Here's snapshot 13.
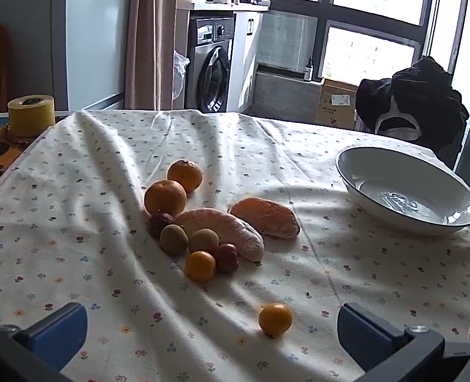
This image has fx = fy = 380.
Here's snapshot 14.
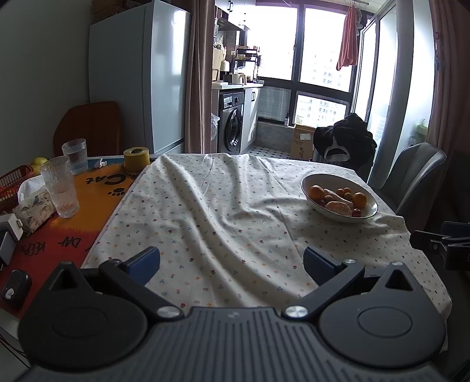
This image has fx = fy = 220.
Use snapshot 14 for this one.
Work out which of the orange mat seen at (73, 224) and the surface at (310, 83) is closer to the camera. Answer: orange mat seen at (73, 224)
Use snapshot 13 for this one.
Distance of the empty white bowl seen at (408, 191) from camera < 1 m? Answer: Yes
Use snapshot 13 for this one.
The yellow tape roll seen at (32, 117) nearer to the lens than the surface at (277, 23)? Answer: Yes
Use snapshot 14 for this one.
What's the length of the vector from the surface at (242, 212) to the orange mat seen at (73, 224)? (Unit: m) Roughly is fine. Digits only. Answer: 0.37
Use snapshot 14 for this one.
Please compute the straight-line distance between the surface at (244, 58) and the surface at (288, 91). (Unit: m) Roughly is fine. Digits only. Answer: 0.76
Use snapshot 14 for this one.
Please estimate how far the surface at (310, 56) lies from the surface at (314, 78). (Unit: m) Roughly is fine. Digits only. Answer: 0.31
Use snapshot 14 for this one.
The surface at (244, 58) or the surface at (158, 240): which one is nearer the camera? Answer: surface at (158, 240)
